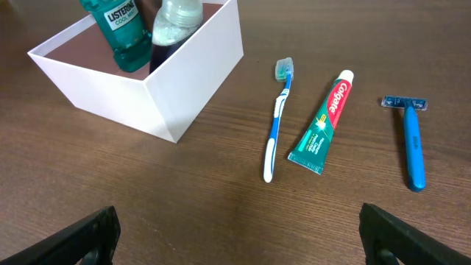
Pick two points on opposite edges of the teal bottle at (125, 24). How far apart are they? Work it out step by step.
Physical size ≈ 6.2 cm
Edges: (105, 36), (140, 16)
Apparent size = √((140 - 105)² + (36 - 16)²) = 40 px
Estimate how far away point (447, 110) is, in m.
0.258
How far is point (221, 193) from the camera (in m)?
0.234
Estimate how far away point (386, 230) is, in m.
0.077
